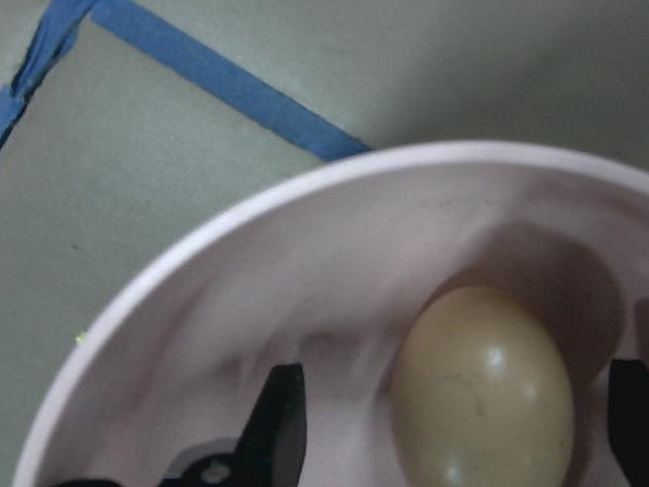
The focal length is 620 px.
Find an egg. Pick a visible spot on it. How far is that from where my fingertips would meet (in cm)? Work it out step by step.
Where the fingertips would meet: pixel (453, 389), depth: about 16.0 cm
Egg: pixel (480, 389), depth: about 13.4 cm
Ahead = object depth - fingertip depth = 13.4 - 16.0 = -2.6 cm
Right of the fingertips: about 0.4 cm
Down from the fingertips: about -1.0 cm
Total distance = sqrt(ahead^2 + right^2 + down^2) = sqrt((-2.6)^2 + 0.4^2 + (-1.0)^2) = 2.8 cm
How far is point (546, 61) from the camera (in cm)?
16.6
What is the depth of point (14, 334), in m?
0.165
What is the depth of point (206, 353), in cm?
14.1
